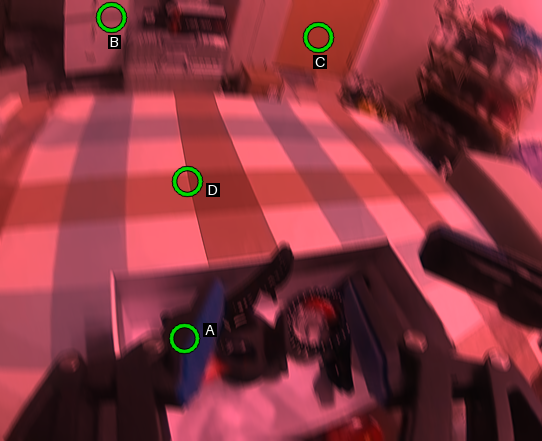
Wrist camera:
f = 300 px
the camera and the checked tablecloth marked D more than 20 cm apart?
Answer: yes
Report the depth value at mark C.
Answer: 192.5 cm
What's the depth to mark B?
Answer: 102.5 cm
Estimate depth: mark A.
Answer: 7.9 cm
